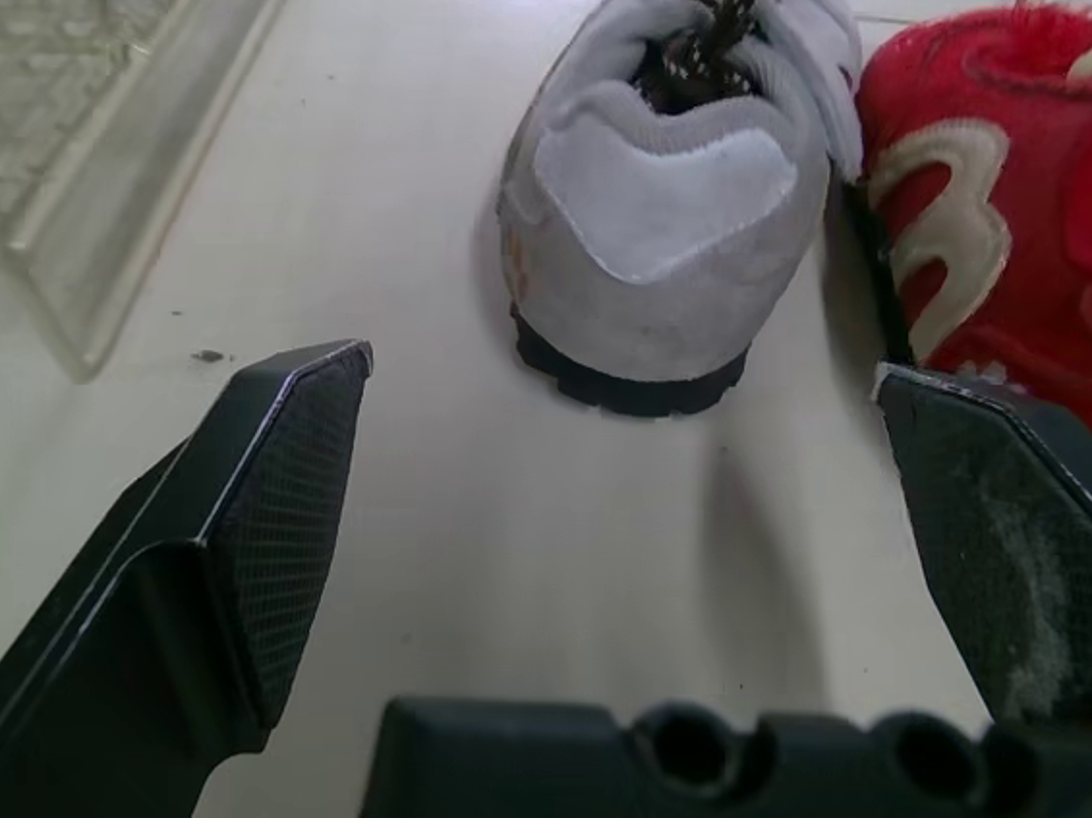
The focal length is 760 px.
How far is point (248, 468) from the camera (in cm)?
6.7
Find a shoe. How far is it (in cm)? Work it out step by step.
Position in the image: (658, 233)
Endpoints: (537, 97), (804, 250)
Apparent size = sqrt((804 - 537)^2 + (250 - 97)^2) = 308 px
True size: about 5.5 cm
Depth = focal length * true size / apparent size = 760 * 5.5 / 308 = 13.6 cm
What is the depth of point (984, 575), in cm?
7.6
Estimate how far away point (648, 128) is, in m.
0.126
